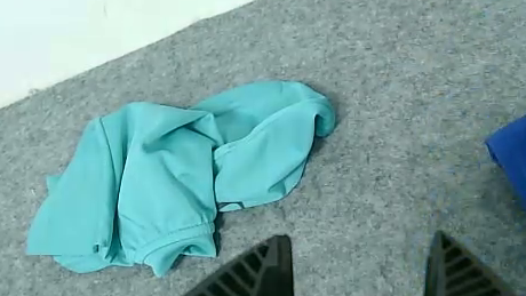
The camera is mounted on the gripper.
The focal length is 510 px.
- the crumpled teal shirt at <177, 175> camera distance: 36 centimetres.
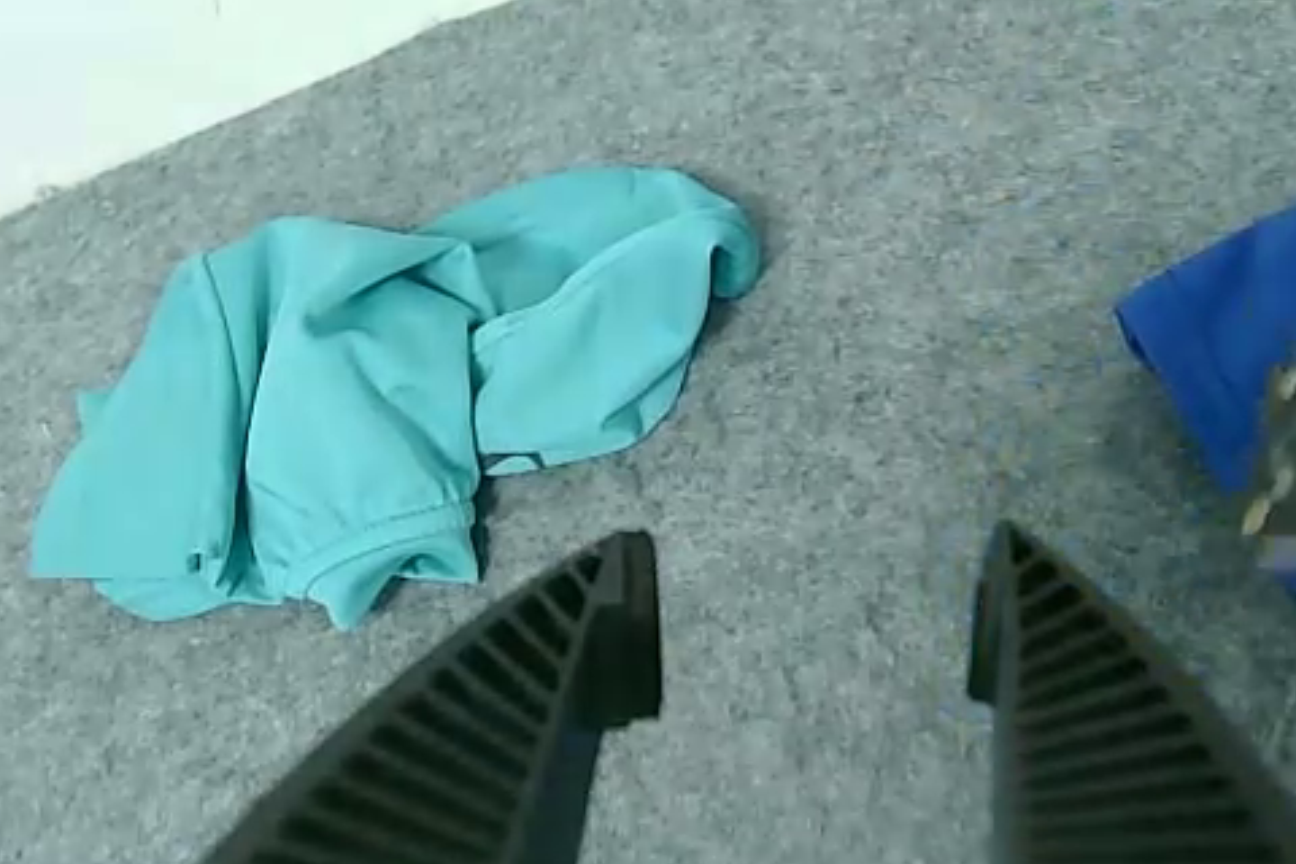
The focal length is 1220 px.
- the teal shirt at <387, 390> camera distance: 37 centimetres.
